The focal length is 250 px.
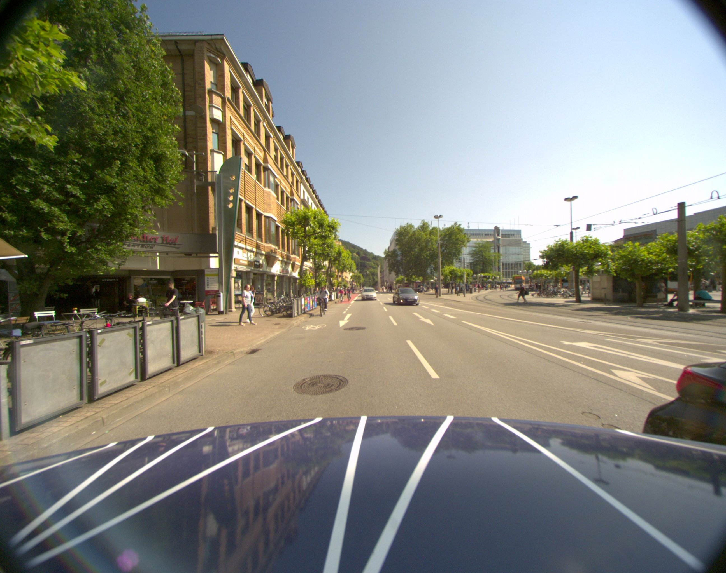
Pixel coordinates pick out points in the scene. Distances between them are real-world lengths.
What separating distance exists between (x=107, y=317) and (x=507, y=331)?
66.5ft

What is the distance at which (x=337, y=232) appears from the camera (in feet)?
66.8

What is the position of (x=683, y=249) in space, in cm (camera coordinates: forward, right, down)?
(1418, 1772, -220)

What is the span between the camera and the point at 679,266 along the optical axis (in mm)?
14286

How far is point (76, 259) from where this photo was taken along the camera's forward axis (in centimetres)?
838

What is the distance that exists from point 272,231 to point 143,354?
65.5 feet

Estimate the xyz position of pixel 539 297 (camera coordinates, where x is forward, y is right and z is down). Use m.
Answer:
(28.74, 19.73, 0.96)

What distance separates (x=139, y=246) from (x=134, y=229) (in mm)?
4066

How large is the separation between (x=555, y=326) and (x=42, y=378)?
43.5ft

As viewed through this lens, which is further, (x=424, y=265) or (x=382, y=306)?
(x=424, y=265)

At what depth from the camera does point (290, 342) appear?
27.0ft

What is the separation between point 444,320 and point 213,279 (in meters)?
13.1

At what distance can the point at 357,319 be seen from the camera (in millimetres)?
13245

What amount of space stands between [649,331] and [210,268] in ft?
57.3

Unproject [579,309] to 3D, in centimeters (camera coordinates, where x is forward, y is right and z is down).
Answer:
(1688, 1425, 137)

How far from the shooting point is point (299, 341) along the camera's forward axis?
8.38 m

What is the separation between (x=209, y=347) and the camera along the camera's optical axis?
7359mm

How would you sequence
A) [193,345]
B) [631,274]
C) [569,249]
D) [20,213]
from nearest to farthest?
[193,345] < [20,213] < [631,274] < [569,249]

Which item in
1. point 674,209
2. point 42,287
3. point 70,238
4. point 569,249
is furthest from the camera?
point 569,249

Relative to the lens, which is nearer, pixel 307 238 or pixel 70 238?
pixel 70 238

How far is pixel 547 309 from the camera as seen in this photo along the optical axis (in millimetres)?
17645

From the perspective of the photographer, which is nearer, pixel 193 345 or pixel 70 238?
pixel 193 345

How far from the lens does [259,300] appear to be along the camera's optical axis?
60.0ft
